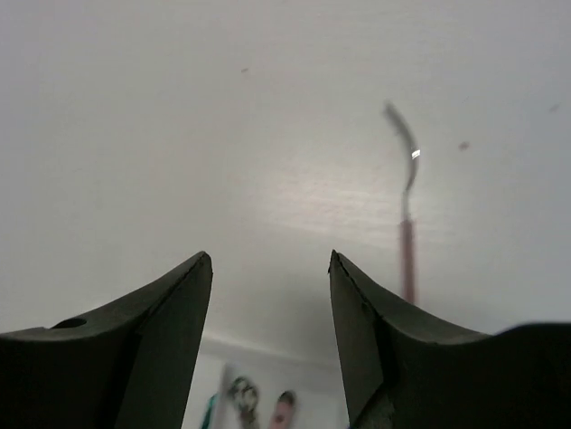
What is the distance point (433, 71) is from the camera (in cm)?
30.2

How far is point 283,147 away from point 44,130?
0.850 ft

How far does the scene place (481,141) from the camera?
0.29m

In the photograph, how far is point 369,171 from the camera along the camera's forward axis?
1.001 ft

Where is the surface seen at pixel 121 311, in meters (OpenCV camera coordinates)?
(-0.039, 0.023, 0.083)

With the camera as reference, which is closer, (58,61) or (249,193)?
(249,193)

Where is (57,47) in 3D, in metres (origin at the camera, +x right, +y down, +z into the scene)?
(-0.245, -0.179, 0.378)

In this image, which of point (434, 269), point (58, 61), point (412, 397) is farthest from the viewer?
point (58, 61)

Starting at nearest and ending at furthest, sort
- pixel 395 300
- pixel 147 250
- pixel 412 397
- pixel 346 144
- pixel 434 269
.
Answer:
pixel 412 397
pixel 395 300
pixel 434 269
pixel 346 144
pixel 147 250

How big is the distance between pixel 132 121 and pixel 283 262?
0.21 m

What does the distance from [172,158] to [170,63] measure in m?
0.10

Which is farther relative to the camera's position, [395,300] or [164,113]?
[164,113]

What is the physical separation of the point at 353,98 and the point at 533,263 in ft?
0.65

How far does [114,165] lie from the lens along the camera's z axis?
1.155 ft

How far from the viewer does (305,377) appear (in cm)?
29.4

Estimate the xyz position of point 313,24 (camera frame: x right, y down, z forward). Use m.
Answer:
(0.025, -0.174, 0.326)

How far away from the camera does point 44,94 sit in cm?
37.6

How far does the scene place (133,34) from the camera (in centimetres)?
36.1

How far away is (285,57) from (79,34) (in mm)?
227

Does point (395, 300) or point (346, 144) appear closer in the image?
point (395, 300)

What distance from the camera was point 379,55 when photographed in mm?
312

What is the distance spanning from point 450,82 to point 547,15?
90 millimetres

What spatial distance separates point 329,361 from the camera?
296mm
